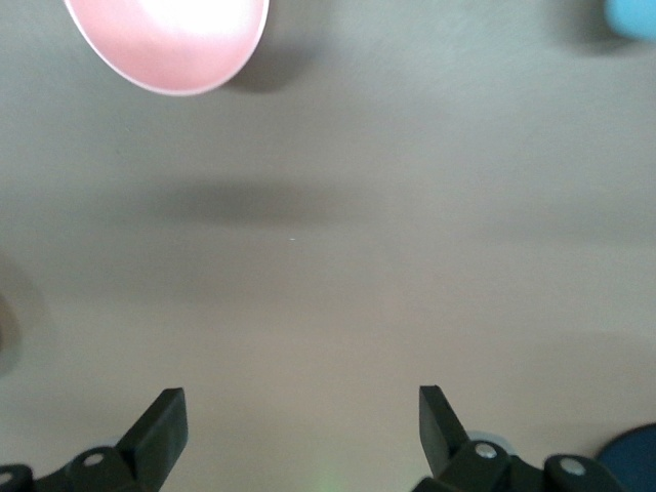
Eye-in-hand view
What's the camera depth reading for point (198,108) (cm)?
roughly 34.0 cm
Along the viewing direction, how far away is point (608,257) (cm)?
roughly 37.3 cm
Farther one, point (1,214) or point (241,43)?
point (1,214)
how far away is point (44,276) from the camera in this shot
Give it in cm.
roughly 43.2 cm
Give the depth of point (555,67) relative to the camera. Give it in cm.
roughly 30.5 cm
